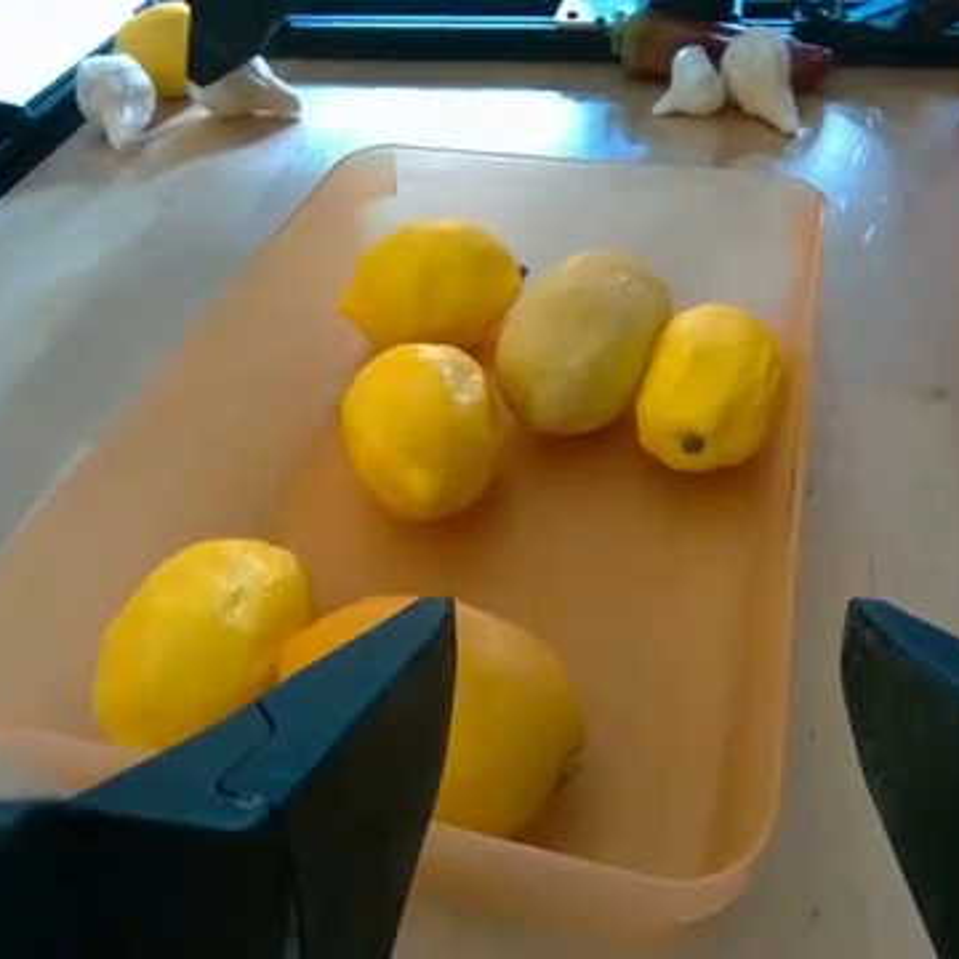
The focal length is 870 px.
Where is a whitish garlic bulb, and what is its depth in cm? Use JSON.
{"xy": [115, 89], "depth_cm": 49.8}
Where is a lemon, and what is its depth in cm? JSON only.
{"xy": [214, 608], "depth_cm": 20.8}
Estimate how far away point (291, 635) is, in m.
0.217
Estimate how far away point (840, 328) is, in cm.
35.6
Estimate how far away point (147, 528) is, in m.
0.253
